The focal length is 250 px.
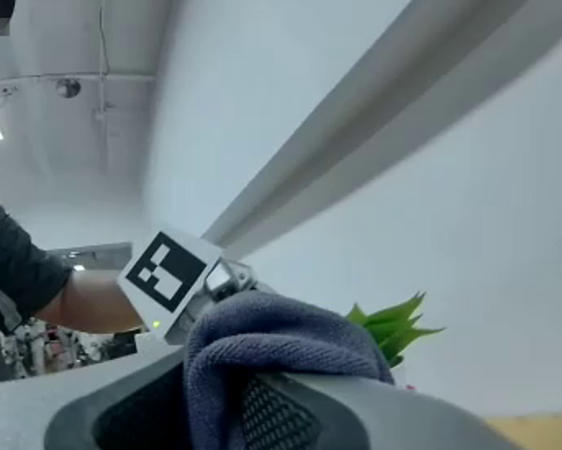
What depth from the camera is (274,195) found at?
2.919 feet

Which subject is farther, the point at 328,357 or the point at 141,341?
the point at 141,341

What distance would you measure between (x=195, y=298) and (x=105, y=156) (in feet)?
9.668

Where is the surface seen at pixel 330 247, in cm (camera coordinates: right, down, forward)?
(14.2, 6.5, 72.1)

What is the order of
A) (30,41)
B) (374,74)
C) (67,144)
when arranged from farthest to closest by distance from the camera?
(67,144) > (30,41) > (374,74)

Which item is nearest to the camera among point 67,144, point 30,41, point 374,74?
point 374,74

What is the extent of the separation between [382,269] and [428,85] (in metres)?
0.412

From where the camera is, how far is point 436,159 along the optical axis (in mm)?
475

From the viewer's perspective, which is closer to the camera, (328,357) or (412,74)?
(328,357)

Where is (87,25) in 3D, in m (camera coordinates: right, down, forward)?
(-1.208, -1.396, 1.057)

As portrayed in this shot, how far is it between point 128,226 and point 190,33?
2.482 meters

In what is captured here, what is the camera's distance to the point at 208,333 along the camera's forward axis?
0.082 metres

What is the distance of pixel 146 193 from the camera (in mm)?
2268

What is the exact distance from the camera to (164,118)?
1519 millimetres

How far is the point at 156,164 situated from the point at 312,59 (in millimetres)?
1695

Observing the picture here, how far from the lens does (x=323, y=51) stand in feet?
1.518

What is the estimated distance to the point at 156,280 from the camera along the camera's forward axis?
7.30 inches

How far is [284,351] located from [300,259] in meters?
0.749

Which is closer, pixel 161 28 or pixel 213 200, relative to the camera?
pixel 213 200

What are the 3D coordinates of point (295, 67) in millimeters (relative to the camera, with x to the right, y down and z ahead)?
(48, -364, 531)

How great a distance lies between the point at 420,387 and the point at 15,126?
3.144 meters

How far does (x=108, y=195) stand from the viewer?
260.0cm

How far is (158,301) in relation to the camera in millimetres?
183
